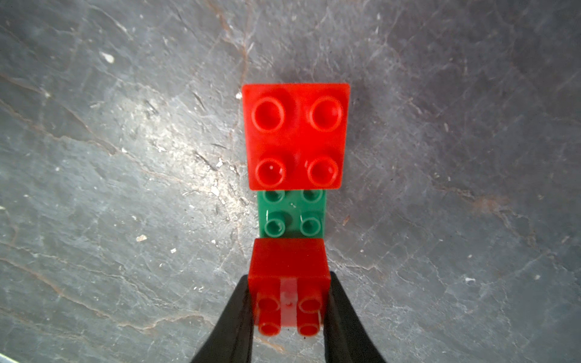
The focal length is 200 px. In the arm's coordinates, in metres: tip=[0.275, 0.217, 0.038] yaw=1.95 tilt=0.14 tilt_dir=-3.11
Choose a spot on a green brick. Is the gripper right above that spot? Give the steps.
Green brick: at (291, 210)
Where the gripper would land: (287, 292)
Offset right in the image ≈ 0.002 m
Offset up in the image ≈ 0.036 m
Image right, in the arm's axes = (cos(yaw), sin(yaw)) = (cos(1.95), sin(1.95)) = (-0.370, 0.929)
Image up, in the arm's axes = (-sin(yaw), cos(yaw)) = (-0.929, -0.370)
Move = offset right * image right + offset up * image up = 0.002 * (-0.370, 0.929) + 0.036 * (-0.929, -0.370) = (-0.034, -0.011) m
Goal = tip + move = (0.275, 0.217) + (-0.034, -0.011) = (0.241, 0.206) m
Distance to move = sqrt((-0.034)^2 + (-0.011)^2) = 0.036 m
Lined up (within 0.02 m)? 0.036 >= 0.02, so no
